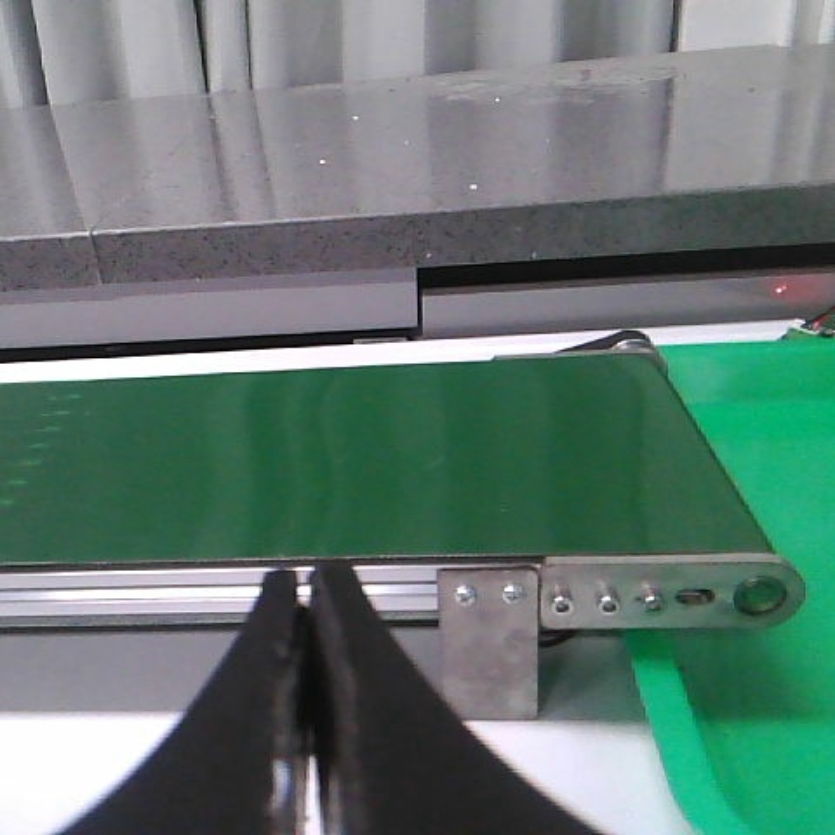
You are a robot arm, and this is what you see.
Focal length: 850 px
Between the metal bracket and the green conveyor belt, which is further from where the shot was taken? Answer: The green conveyor belt.
Looking at the picture, what's the actual width of the metal bracket? Answer: About 0.033 metres.
